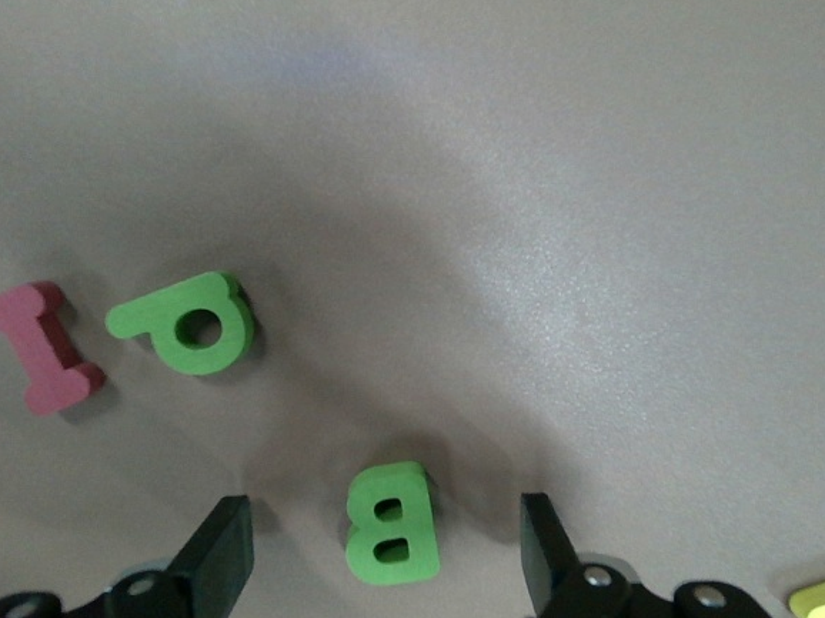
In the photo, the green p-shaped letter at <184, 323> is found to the left of the gripper.
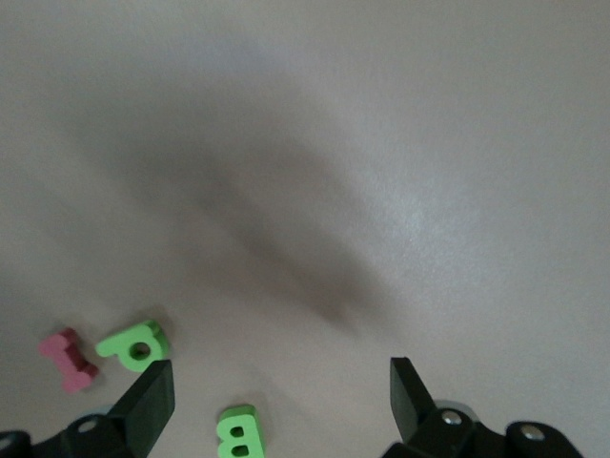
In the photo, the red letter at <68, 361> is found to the left of the gripper.
